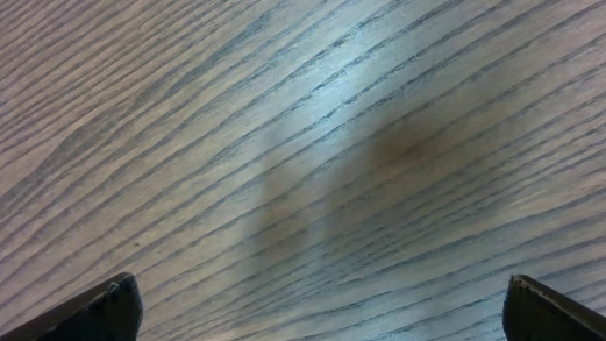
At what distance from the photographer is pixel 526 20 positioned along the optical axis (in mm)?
138

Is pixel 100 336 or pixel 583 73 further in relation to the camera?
pixel 583 73

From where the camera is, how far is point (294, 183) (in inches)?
6.65

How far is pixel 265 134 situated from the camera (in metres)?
0.168

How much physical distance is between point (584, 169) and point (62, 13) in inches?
9.42

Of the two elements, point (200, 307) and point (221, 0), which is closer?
point (221, 0)

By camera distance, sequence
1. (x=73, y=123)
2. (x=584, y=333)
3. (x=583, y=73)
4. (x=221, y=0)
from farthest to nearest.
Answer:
(x=73, y=123) → (x=221, y=0) → (x=583, y=73) → (x=584, y=333)

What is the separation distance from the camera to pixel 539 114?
14.3 centimetres

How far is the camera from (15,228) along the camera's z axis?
20.6 centimetres

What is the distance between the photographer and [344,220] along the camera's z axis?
16.7cm

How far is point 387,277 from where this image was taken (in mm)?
167

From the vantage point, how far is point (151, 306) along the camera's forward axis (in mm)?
196

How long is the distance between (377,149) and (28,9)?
0.179 metres

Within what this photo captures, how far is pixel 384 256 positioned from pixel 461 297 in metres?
0.037

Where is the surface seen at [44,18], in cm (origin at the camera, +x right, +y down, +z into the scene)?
(-12.3, -7.3, 18.2)

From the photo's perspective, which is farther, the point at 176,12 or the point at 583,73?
the point at 176,12

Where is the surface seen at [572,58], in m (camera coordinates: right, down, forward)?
(0.103, -0.043, 0.137)

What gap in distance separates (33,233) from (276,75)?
15.5cm

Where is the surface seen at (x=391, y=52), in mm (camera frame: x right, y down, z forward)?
(36, -48, 151)

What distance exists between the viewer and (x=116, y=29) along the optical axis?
17.5cm

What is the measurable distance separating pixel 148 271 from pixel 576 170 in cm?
19.8

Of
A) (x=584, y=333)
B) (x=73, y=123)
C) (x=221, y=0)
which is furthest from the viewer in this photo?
(x=73, y=123)

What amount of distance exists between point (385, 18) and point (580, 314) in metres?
0.121
